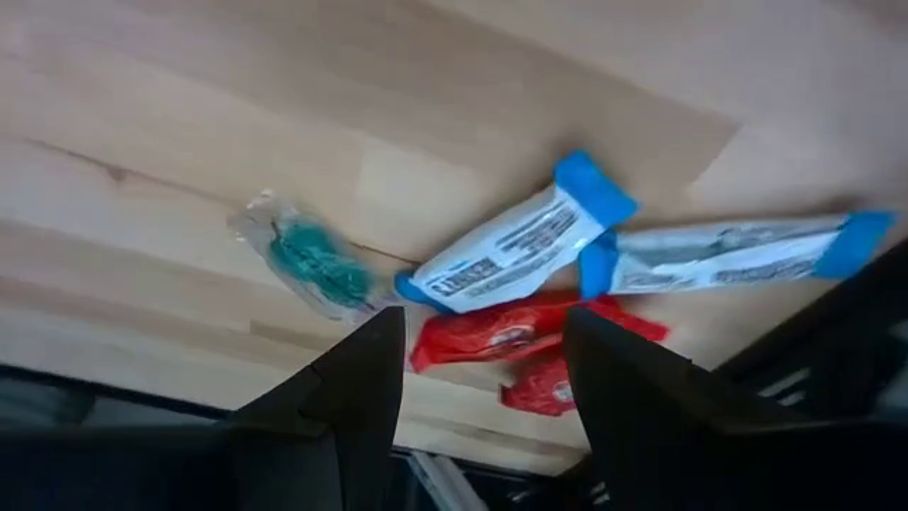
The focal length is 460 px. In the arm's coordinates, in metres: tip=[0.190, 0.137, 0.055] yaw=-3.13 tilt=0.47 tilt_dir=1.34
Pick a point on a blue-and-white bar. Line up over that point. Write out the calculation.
Blue-and-white bar: pixel (518, 249)
Where the gripper would land: (508, 170)
Error right in the picture: about 0.007 m
Error up in the picture: about -0.023 m
Picture right, in the arm's axes = (cos(yaw), sin(yaw)) = (cos(-3.13), sin(-3.13)) = (-1.000, -0.012)
Picture up, in the arm's axes = (-sin(yaw), cos(yaw)) = (0.012, -1.000)
Move = error right * picture right + error up * picture up = 0.007 * (-1.000, -0.012) + (-0.023) * (0.012, -1.000) = (-0.007, 0.023) m
New position = tip + move = (0.190, 0.137) + (-0.007, 0.023) = (0.183, 0.160) m
Length of the move = sqrt((-0.007)^2 + 0.023^2) = 0.024 m
Already lined up (within 0.02 m)? 0.024 >= 0.02, so no
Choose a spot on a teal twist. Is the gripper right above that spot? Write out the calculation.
Teal twist: pixel (314, 256)
Where the gripper would land: (508, 170)
Error right in the picture: about -0.071 m
Error up in the picture: about -0.041 m
Picture right, in the arm's axes = (cos(yaw), sin(yaw)) = (cos(-3.13), sin(-3.13)) = (-1.000, -0.012)
Picture up, in the arm's axes = (-sin(yaw), cos(yaw)) = (0.012, -1.000)
Move = error right * picture right + error up * picture up = -0.071 * (-1.000, -0.012) + (-0.041) * (0.012, -1.000) = (0.071, 0.042) m
New position = tip + move = (0.190, 0.137) + (0.071, 0.042) = (0.261, 0.179) m
Length of the move = sqrt(0.071^2 + 0.042^2) = 0.082 m
Lined up (within 0.02 m)? 0.082 >= 0.02, so no
